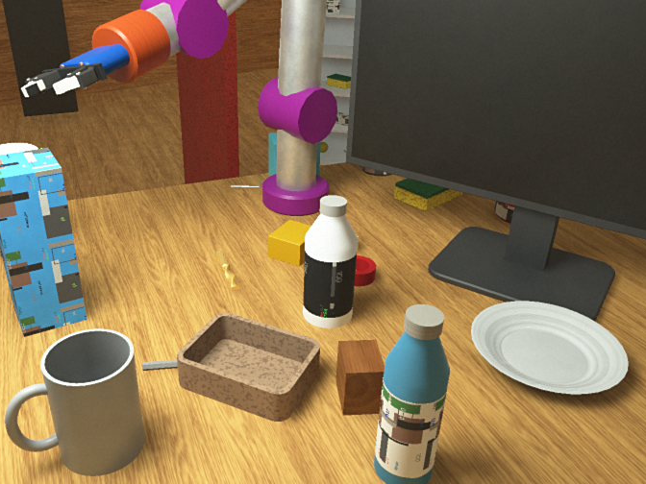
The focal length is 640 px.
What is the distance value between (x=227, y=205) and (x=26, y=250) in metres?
0.410

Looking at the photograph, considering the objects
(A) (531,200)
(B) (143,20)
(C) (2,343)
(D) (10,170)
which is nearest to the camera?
(D) (10,170)

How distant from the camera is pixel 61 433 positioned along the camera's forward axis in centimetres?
54.0

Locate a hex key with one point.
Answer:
(160,365)

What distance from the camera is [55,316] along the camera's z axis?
0.730 metres

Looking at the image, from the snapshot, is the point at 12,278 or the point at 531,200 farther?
the point at 531,200

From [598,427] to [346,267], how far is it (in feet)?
0.991

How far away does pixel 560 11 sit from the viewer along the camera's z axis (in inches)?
28.91

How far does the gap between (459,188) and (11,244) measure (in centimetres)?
57.0

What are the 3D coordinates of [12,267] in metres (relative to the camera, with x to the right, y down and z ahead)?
(-0.335, 0.028, 0.678)

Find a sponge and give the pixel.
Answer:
(423, 194)

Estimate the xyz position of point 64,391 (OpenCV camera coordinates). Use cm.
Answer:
(-20.9, 12.1, 51.0)

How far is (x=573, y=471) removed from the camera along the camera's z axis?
59.1 cm

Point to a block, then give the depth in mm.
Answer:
(360, 376), 615 mm

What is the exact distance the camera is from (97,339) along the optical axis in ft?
1.885

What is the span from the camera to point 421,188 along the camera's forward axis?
1064 millimetres

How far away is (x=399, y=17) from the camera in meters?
0.836

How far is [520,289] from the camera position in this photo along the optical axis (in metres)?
0.839

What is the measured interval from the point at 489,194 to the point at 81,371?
0.561 meters
